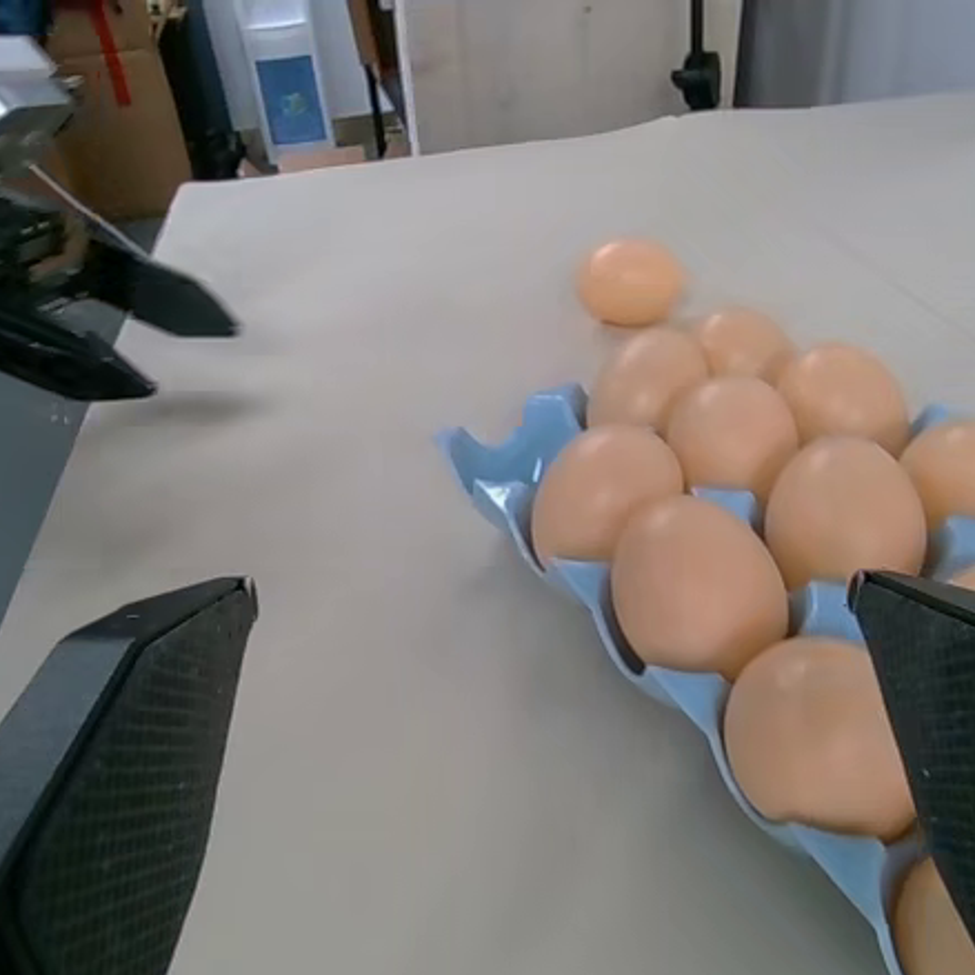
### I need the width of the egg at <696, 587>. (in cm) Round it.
4 centimeters

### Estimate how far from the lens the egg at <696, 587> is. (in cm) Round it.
21 centimeters

